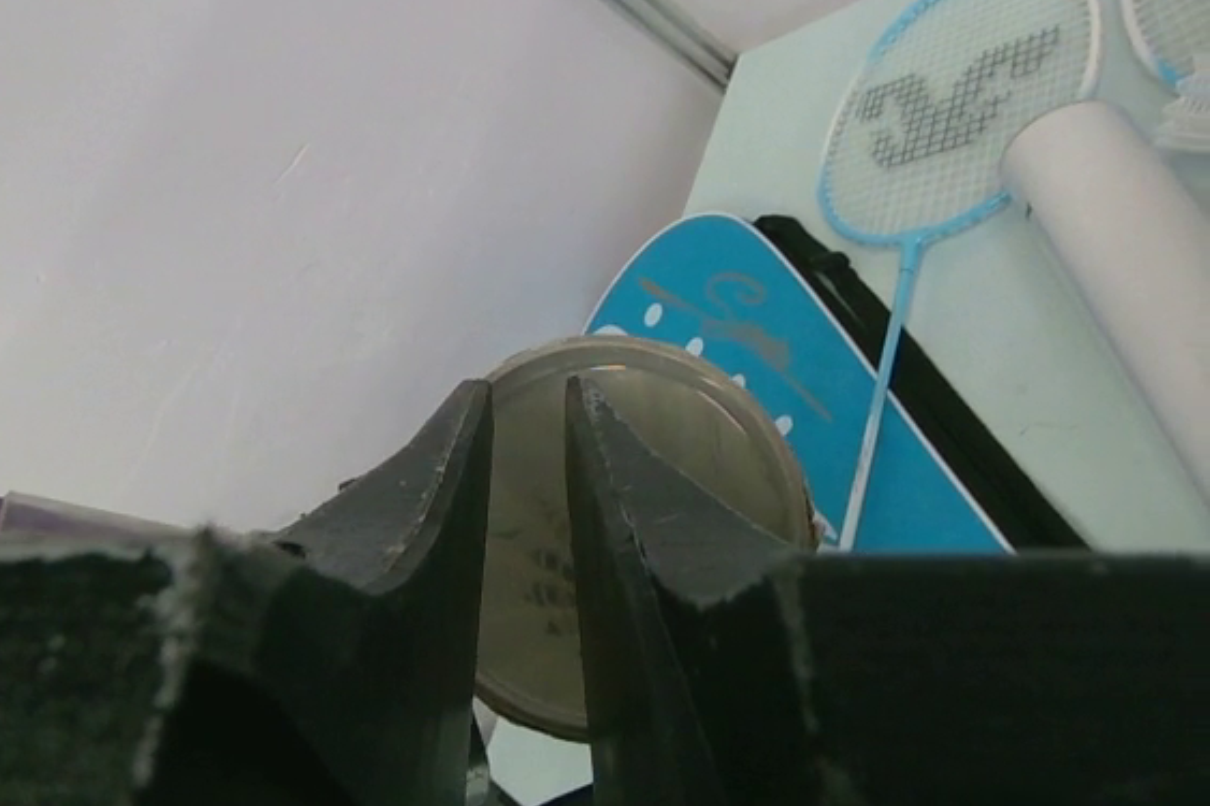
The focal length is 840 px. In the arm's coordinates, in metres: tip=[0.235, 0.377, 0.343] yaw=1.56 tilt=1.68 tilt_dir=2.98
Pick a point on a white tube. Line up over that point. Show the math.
White tube: at (1120, 222)
Spot straight below the gripper: (537, 409)
Offset right in the picture ≈ 0.076 m
Offset up in the picture ≈ 0.210 m
Picture right, in the arm's axes = (cos(yaw), sin(yaw)) = (cos(1.56), sin(1.56)) = (0.011, 1.000)
Picture up, in the arm's axes = (-sin(yaw), cos(yaw)) = (-1.000, 0.011)
Move = offset right × picture right + offset up × picture up = 0.076 × (0.011, 1.000) + 0.210 × (-1.000, 0.011) = (-0.209, 0.078) m
Target = tip + move = (0.235, 0.377) + (-0.209, 0.078) = (0.026, 0.455) m
Distance to move = √((-0.209)² + 0.078²) = 0.223 m
Already lined up (within 0.02 m)? 0.223 ≥ 0.02, so no
